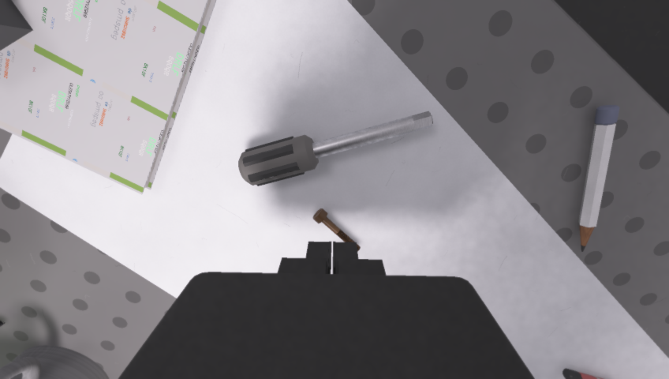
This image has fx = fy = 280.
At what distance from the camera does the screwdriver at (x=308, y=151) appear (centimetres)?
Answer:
15.1 cm
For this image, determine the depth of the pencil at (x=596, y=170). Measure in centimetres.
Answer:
16.5 cm
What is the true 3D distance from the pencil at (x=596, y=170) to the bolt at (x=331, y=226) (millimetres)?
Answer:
163 mm
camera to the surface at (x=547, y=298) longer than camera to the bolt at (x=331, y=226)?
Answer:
Yes
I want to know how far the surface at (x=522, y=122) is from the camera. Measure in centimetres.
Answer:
16.3 cm
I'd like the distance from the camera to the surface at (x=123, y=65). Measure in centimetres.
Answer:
14.7 cm
